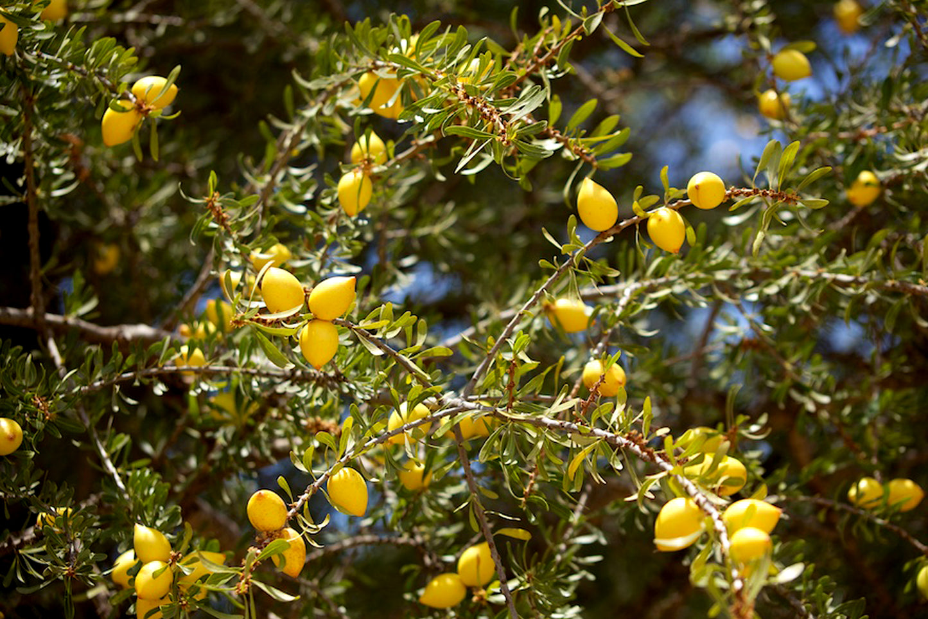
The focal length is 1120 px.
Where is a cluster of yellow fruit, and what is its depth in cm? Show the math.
Position in the image: (277, 529)
Endpoints: (256, 492), (299, 574)
Size in the image = √((299 - 256)² + (574 - 492)²) = 93 px
Physical size ≈ 5.4 cm
Distance = focal length × physical size / size in the image = 1120 × 5.4 / 93 = 65.0 cm
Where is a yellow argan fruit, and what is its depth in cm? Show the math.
Position in the image: (751, 515)
Endpoints: (722, 516), (782, 512)
Size in the image = √((782 - 722)² + (516 - 512)²) = 60 px
Physical size ≈ 3.2 cm
Distance = focal length × physical size / size in the image = 1120 × 3.2 / 60 = 59.7 cm
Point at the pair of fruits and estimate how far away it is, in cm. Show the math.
Position in the image: (459, 581)
Endpoints: (426, 605), (490, 554)
Size in the image = √((490 - 426)² + (605 - 554)²) = 82 px
Physical size ≈ 5.8 cm
Distance = focal length × physical size / size in the image = 1120 × 5.8 / 82 = 79.2 cm
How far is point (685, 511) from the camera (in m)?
0.605
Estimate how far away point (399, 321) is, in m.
0.693
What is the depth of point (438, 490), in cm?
83.7
